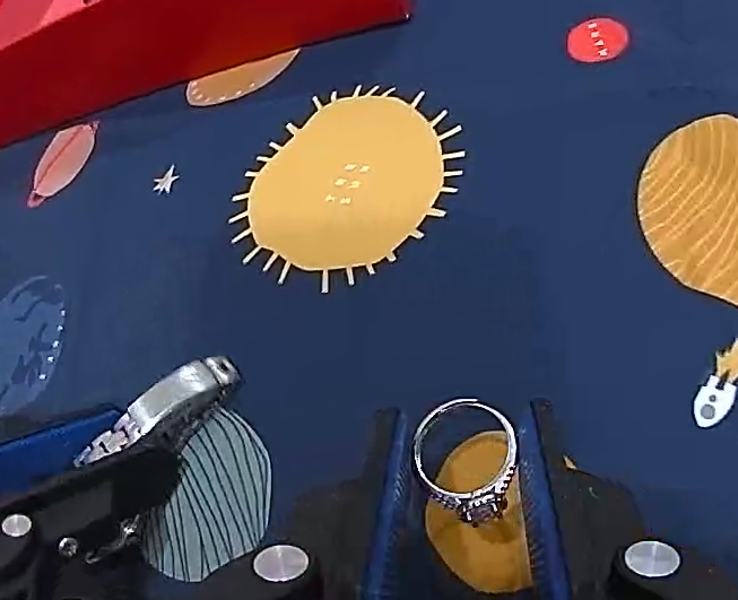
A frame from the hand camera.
Is the distance from the camera to the stone setting located at (x=482, y=507) smaller than the distance from the camera to the spot at (x=261, y=405)?
=> Yes
Camera-to-spot at (x=243, y=206) range? Reply in plain English.
=> In this image, the depth of the spot at (x=243, y=206) is roughly 0.214 m.
Judging by depth only, is the spot at (x=196, y=16) nearer to the viewer than the spot at (x=550, y=528)?
=> No
Depth estimate for the spot at (x=383, y=206), please. Reply in plain English.
=> Relative to the camera, the spot at (x=383, y=206) sits at a depth of 0.192 m.
Given the spot at (x=216, y=203) and the spot at (x=315, y=576), return the one closer to the camera. Reply in plain English.
=> Checking the spot at (x=216, y=203) against the spot at (x=315, y=576), the one with less depth is the spot at (x=315, y=576).
What is the direct line distance between the spot at (x=196, y=16) and the stone setting located at (x=482, y=507)? Reply in plain English.
=> The real-world distance between the spot at (x=196, y=16) and the stone setting located at (x=482, y=507) is approximately 0.190 m.
What is the direct line distance between the spot at (x=243, y=206) and the spot at (x=261, y=405)? Reply in plain English.
=> The distance separating the spot at (x=243, y=206) and the spot at (x=261, y=405) is roughly 0.067 m.
Tell me how far it is between the spot at (x=383, y=206) and the spot at (x=216, y=203). Reply in plain English.
=> The direct distance between the spot at (x=383, y=206) and the spot at (x=216, y=203) works out to 0.059 m.
